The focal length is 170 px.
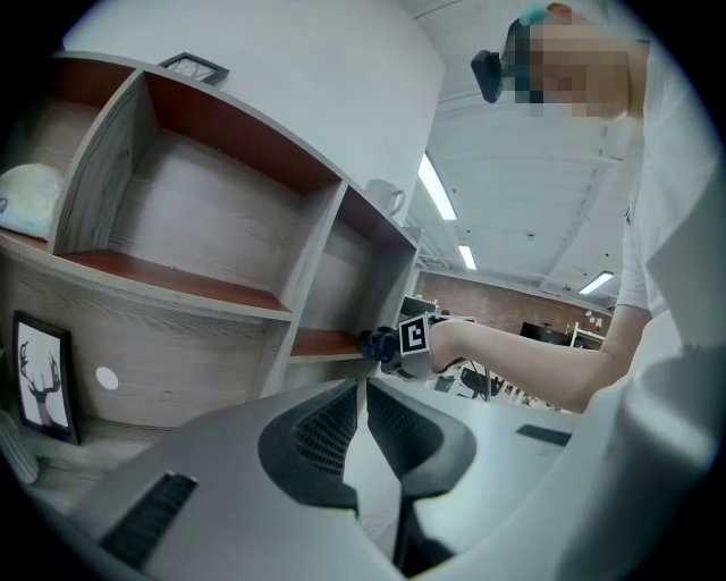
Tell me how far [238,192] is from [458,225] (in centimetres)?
349.4

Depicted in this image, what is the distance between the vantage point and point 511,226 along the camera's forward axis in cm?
221.9

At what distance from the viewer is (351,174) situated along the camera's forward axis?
375 millimetres

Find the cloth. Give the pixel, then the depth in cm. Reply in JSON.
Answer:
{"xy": [370, 344], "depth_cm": 35.1}

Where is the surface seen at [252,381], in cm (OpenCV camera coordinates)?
(-22.7, 18.3, 29.0)

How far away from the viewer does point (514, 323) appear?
12.293 feet

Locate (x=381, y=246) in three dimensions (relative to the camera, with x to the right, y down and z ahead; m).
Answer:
(0.052, -0.131, 0.480)

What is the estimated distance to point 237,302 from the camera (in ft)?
0.573

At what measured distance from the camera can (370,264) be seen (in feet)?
1.616

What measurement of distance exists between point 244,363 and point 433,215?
3.384 metres

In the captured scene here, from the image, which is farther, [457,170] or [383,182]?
[457,170]

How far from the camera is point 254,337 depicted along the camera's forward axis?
11.88 inches

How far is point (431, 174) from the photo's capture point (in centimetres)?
147.6

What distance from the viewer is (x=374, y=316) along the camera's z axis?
0.454m

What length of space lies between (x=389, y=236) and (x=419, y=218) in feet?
10.674

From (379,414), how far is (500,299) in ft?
18.234

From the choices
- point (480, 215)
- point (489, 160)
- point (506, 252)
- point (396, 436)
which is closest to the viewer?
point (396, 436)

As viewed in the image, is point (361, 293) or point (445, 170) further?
point (445, 170)
